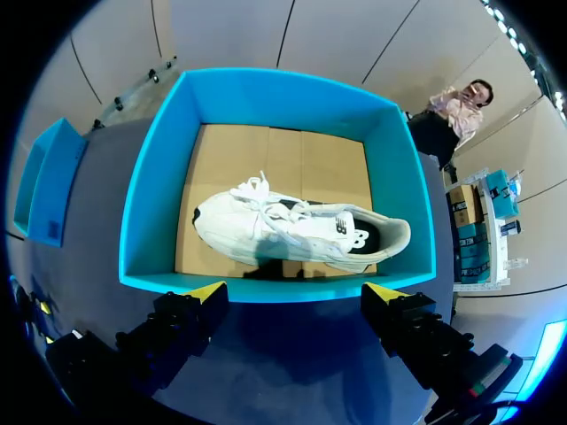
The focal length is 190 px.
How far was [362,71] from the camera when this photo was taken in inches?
48.27

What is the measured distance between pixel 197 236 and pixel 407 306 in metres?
0.288

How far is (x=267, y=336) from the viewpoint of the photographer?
25.6 centimetres

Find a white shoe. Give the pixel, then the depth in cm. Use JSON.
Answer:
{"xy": [297, 228], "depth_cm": 20.5}

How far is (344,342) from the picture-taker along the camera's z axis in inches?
10.94

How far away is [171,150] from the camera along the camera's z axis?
213 millimetres

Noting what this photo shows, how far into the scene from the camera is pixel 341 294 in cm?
15.9

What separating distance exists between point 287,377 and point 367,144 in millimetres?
494

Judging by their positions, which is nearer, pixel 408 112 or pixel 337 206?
pixel 337 206

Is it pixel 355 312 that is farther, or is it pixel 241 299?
pixel 355 312

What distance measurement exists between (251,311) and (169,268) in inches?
5.62

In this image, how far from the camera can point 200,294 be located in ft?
0.279

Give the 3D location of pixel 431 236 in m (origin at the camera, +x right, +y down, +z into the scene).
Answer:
(0.185, 0.026, 0.207)

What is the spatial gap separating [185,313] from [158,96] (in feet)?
6.604

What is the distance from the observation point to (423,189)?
0.733ft

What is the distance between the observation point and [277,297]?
5.78 inches

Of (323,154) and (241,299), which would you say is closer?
(241,299)

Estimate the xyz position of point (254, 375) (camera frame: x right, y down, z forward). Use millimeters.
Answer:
(-72, 273, 230)
